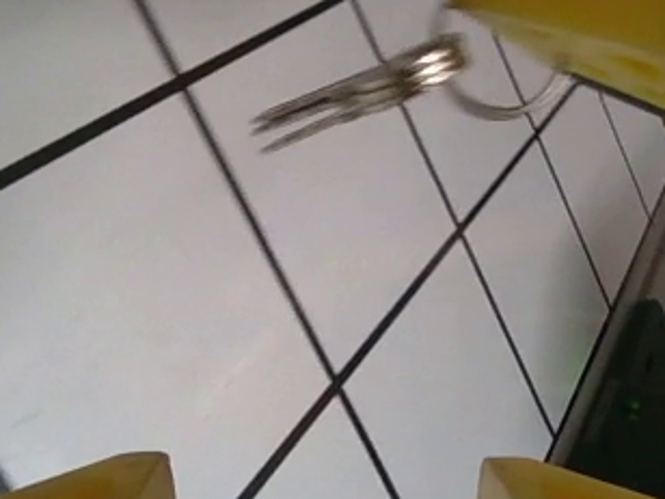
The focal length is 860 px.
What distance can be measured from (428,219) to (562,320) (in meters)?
0.108

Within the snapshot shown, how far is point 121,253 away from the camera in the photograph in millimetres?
207

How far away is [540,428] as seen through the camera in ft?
1.163

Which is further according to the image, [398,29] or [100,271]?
[398,29]

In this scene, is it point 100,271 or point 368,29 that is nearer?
point 100,271

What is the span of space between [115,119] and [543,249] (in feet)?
0.761

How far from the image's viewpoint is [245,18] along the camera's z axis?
25.7cm

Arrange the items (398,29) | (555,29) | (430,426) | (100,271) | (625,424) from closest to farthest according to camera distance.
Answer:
(555,29)
(100,271)
(430,426)
(398,29)
(625,424)

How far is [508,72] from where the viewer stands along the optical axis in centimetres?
39.5

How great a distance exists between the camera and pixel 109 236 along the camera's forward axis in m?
0.205

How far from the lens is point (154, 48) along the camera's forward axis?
8.91 inches

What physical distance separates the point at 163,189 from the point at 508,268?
182 millimetres

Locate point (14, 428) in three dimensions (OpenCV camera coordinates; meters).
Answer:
(-0.066, 0.037, 0.178)

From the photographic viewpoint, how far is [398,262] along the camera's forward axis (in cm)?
29.7

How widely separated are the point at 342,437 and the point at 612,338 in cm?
21.6

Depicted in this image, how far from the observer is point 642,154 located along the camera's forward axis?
0.521m

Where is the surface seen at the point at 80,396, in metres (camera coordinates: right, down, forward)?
(-0.056, 0.032, 0.192)

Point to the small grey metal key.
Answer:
(350, 96)
